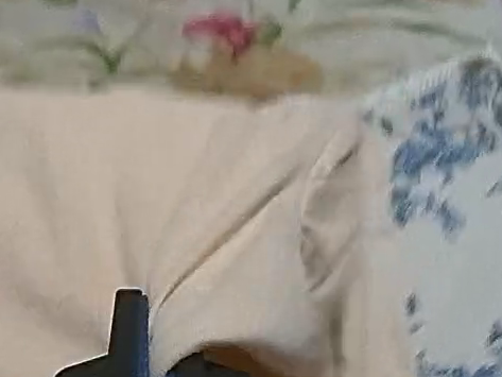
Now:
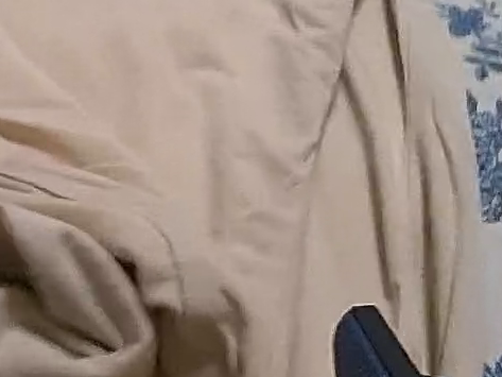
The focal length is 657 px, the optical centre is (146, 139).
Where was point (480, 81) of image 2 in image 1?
out of view
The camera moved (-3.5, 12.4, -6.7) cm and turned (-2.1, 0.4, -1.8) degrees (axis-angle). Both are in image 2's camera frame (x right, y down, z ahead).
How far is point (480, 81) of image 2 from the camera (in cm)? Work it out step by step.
Same point in image 1: out of view, so can't triangulate
Depth by eye ~ 21.8 cm
